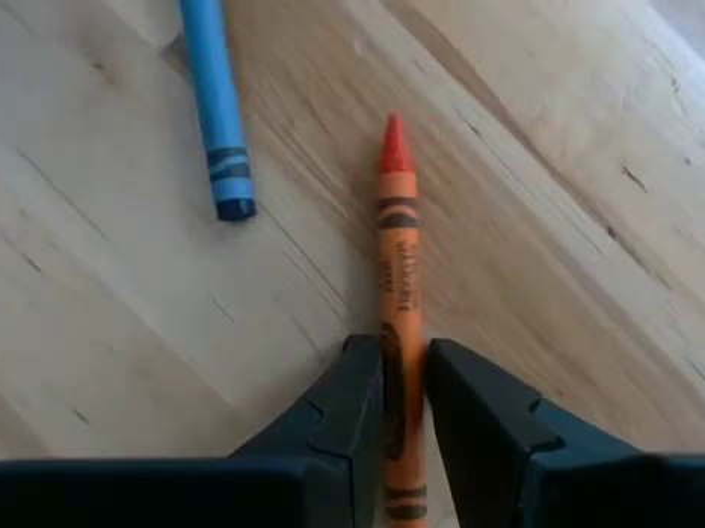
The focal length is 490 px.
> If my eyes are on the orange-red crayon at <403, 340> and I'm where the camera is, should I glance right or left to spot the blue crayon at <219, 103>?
Left.
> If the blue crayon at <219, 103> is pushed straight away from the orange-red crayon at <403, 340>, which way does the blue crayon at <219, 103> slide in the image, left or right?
Left.
